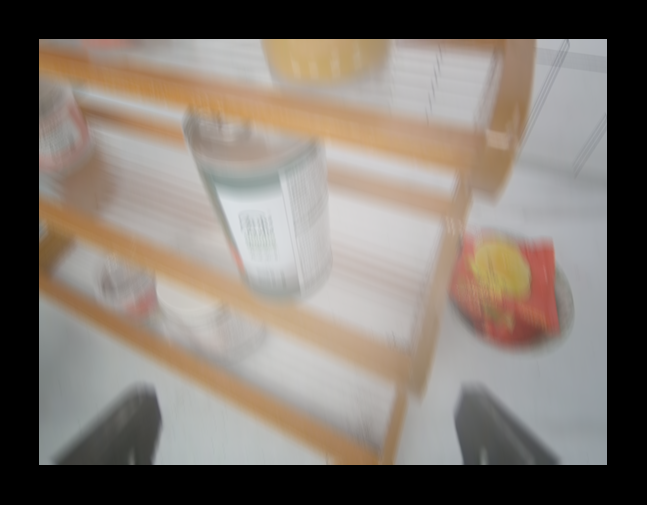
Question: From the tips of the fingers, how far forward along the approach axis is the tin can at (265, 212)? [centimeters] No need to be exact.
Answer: about 10 centimetres

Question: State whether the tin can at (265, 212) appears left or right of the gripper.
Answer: left

